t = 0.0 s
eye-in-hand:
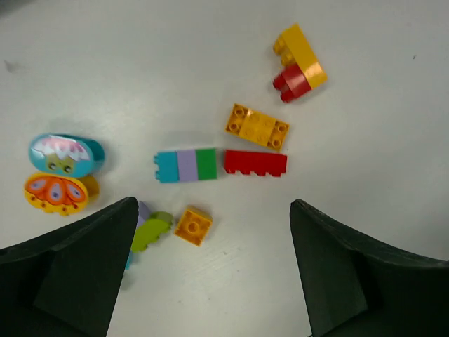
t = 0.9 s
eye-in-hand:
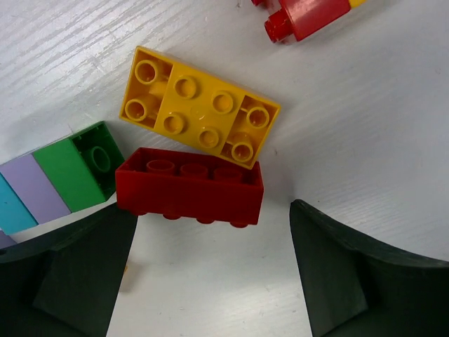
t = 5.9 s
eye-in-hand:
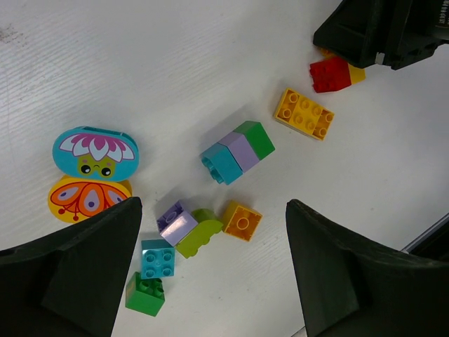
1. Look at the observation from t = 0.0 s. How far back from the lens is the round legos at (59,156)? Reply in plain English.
It's roughly 26.5 cm from the lens.
